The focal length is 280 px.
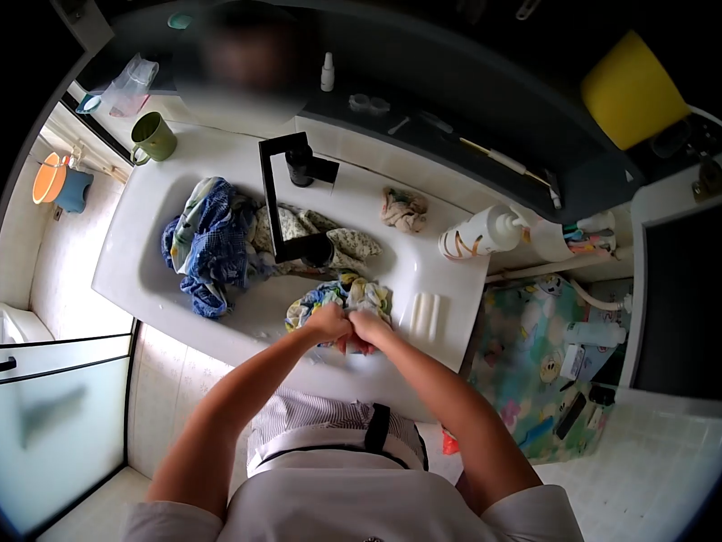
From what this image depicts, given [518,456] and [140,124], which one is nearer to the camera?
[518,456]

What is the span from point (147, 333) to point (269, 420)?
1.30 m

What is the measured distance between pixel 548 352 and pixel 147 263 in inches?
40.30

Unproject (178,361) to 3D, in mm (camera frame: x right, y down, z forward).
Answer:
(-992, 500, 1221)

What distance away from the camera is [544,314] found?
629 mm

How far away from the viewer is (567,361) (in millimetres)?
587

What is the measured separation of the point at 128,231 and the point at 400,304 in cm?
64.4

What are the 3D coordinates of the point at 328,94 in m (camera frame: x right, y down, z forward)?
(-0.038, -0.220, 0.294)

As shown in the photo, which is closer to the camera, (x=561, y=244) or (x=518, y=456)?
(x=518, y=456)

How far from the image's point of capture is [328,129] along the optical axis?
478 mm

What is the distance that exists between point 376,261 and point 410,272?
8.8cm

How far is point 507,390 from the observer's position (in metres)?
0.64

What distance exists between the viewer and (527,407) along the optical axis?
0.58 m

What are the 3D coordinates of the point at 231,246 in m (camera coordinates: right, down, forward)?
(-0.256, -0.048, 0.507)

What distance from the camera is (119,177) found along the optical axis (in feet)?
3.36

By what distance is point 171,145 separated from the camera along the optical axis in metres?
0.49

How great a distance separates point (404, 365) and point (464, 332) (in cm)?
19.4

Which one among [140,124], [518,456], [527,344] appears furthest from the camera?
[527,344]

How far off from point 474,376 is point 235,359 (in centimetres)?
76.1

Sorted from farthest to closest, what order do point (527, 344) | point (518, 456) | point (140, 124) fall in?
point (527, 344) > point (140, 124) > point (518, 456)

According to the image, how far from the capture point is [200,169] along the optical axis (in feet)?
1.69

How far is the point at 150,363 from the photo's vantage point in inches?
46.50
